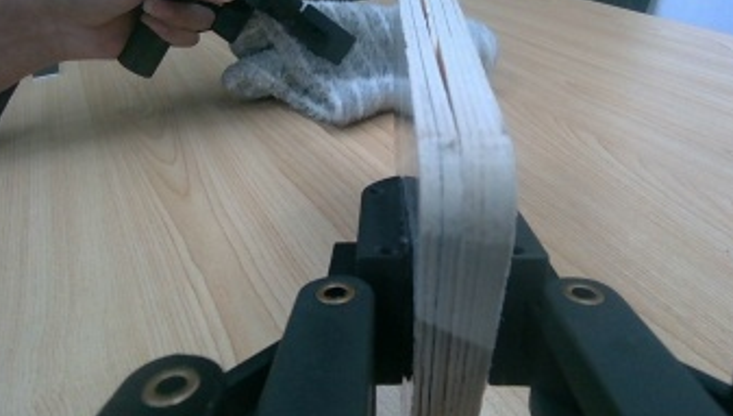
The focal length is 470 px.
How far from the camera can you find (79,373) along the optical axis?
18.3 centimetres

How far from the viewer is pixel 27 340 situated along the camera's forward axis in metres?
0.20

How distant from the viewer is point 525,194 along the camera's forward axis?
0.25 meters

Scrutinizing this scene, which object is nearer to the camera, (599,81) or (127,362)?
(127,362)

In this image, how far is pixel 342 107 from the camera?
32.3 centimetres

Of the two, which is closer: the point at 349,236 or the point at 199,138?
the point at 349,236

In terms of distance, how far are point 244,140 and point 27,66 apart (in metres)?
0.14

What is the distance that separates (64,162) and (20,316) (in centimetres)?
13.6

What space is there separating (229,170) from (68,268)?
97 mm

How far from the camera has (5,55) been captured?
0.956 feet

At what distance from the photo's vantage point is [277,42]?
1.077ft

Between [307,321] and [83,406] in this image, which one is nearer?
[307,321]

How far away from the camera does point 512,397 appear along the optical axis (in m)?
0.16

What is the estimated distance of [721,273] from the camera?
0.20 m

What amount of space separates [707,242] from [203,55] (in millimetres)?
435

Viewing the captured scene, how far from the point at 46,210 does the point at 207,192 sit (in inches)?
3.46

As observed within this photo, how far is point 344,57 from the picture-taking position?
339 mm

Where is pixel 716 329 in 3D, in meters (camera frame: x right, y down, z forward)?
(0.136, 0.047, 0.177)

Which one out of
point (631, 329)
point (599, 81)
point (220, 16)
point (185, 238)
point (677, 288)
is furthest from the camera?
point (599, 81)

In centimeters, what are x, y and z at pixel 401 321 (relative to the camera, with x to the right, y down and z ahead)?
(0.6, 1.9, 7.9)

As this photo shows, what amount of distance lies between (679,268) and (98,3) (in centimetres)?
34.1

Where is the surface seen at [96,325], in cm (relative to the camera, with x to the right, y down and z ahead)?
(-11.1, 4.8, 20.2)

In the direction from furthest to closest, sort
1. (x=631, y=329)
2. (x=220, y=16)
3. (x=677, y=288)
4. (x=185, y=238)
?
1. (x=220, y=16)
2. (x=185, y=238)
3. (x=677, y=288)
4. (x=631, y=329)
